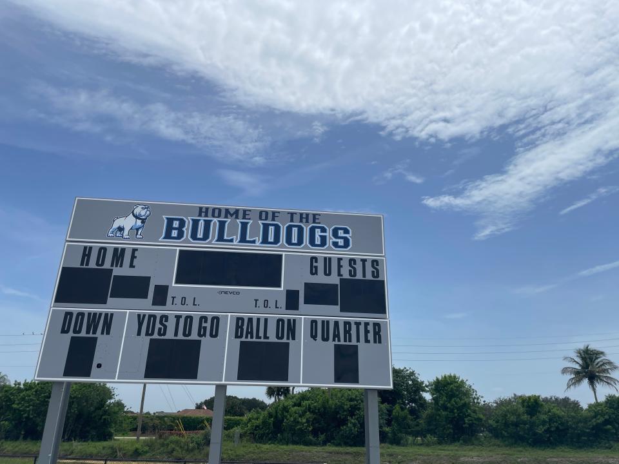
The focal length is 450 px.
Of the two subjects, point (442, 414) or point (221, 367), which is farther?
point (442, 414)

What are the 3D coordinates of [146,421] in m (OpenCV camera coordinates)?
(-14.88, 17.29, 41.53)

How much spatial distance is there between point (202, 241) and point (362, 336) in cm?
684

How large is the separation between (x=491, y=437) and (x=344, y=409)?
11.1 metres

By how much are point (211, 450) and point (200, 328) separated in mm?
4177

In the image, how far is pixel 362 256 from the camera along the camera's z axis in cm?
1745

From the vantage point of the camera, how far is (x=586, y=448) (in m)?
31.8

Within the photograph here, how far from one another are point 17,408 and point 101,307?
2280 cm

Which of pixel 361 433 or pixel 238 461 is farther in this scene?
pixel 361 433

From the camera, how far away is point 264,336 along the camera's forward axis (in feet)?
52.0

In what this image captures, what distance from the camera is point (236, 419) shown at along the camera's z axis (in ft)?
132

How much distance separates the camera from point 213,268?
54.7 feet

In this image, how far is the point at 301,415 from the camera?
32.2 m

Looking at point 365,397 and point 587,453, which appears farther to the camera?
point 587,453

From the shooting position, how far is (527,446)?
31469 millimetres

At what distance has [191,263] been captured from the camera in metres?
16.7

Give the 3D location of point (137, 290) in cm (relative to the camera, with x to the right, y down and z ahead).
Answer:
(-608, 206, 1602)

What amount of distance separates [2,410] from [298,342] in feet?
92.8

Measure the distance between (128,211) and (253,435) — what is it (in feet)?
72.4

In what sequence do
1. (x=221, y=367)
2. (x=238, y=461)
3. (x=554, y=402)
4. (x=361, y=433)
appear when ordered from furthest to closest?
(x=554, y=402) → (x=361, y=433) → (x=238, y=461) → (x=221, y=367)

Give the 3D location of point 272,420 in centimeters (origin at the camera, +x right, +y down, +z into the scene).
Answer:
(-268, 1365, 3291)

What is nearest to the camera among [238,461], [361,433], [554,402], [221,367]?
[221,367]

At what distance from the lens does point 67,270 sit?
1606 cm
